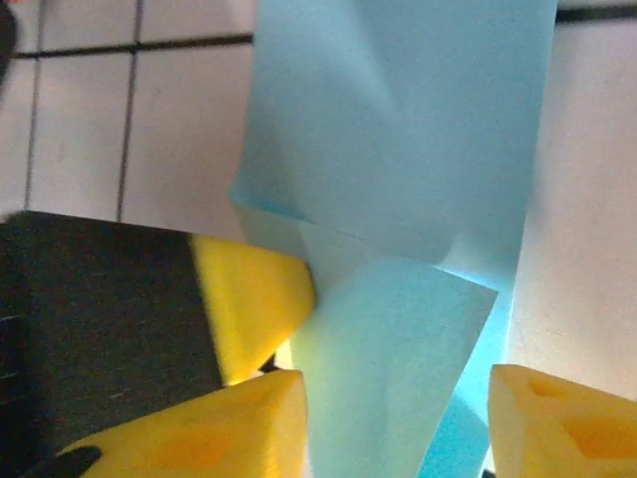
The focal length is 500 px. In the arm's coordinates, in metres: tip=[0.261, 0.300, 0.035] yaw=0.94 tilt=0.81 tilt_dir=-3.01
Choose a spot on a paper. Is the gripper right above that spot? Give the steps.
Paper: at (407, 14)
Going straight down, the gripper lands at: (459, 368)
Offset right in the picture ≈ -0.010 m
Offset up in the picture ≈ 0.085 m
Picture right, in the arm's axes = (cos(yaw), sin(yaw)) = (cos(0.94), sin(0.94)) = (0.590, 0.808)
Picture up, in the arm's axes = (-sin(yaw), cos(yaw)) = (-0.808, 0.590)
Move = offset right · picture right + offset up · picture up = -0.010 · (0.590, 0.808) + 0.085 · (-0.808, 0.590) = (-0.075, 0.042) m
Goal = tip + move = (0.261, 0.300) + (-0.075, 0.042) = (0.186, 0.342) m
Distance to move = √((-0.075)² + 0.042²) = 0.086 m
Lined up (within 0.02 m)? 0.086 ≥ 0.02, so no
